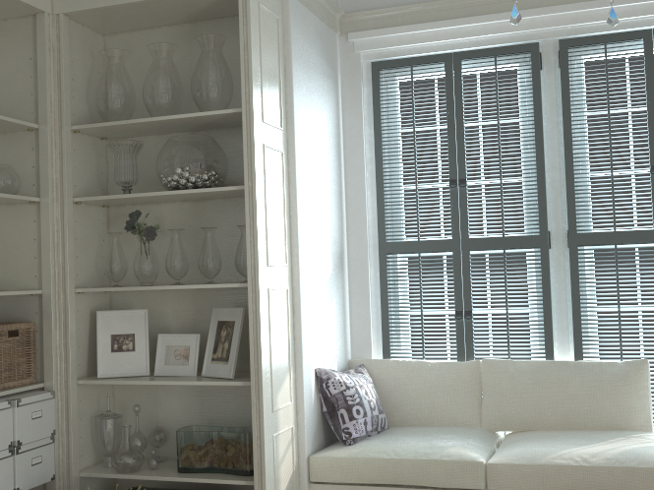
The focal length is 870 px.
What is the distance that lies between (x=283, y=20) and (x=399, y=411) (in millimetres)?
1995

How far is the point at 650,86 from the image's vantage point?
166 inches

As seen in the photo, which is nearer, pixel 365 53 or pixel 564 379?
pixel 564 379

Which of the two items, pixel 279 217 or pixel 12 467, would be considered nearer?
pixel 12 467

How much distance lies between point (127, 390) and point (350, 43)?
7.08 ft

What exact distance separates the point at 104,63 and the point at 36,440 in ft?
5.64

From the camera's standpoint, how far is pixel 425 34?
458 centimetres

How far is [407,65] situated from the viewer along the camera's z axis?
4.58m

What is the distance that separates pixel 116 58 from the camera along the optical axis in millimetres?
3989

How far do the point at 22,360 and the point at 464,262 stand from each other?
7.18 ft

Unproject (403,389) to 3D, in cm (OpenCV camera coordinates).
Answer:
(39, 73, 443)

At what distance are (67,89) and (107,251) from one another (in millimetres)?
757

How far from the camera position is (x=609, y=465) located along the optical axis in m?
3.54

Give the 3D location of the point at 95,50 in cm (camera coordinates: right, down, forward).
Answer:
(-111, -94, 416)

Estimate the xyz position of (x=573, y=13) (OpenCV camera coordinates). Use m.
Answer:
(1.22, -1.15, 4.35)

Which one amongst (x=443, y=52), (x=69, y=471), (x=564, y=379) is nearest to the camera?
(x=69, y=471)

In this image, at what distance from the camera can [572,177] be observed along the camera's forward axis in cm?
432

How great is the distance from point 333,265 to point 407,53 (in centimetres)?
120

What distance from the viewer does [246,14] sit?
3600 mm

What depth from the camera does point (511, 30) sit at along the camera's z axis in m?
4.44

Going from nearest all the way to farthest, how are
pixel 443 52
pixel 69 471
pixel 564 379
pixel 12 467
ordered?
pixel 12 467 → pixel 69 471 → pixel 564 379 → pixel 443 52

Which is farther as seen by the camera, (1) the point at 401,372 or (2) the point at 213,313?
(1) the point at 401,372

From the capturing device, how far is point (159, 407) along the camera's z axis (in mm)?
4096
